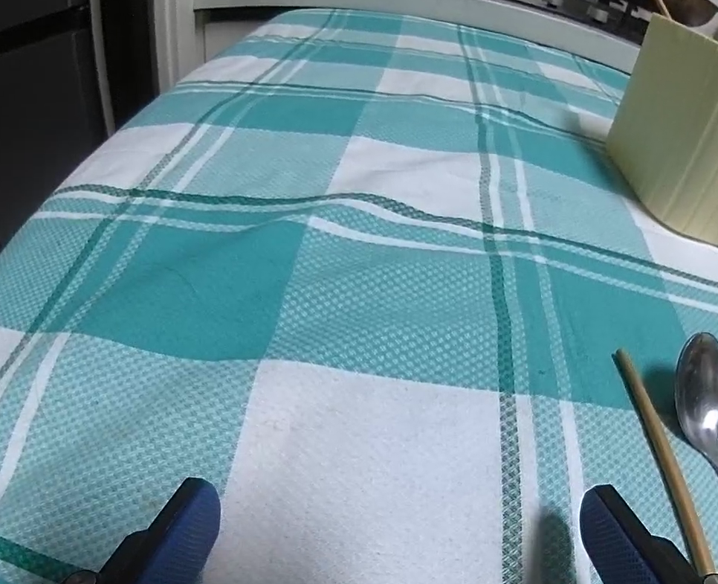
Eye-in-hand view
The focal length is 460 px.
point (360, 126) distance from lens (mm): 278
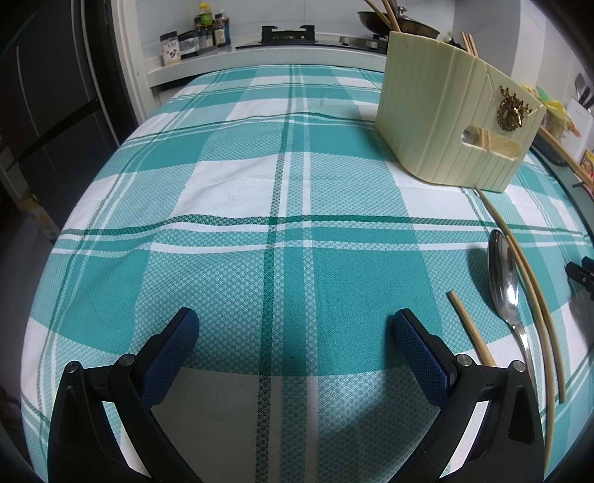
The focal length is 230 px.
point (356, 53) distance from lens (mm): 411
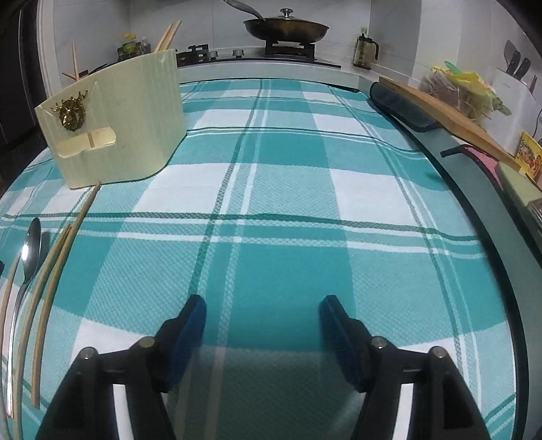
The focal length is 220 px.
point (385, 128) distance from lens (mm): 331
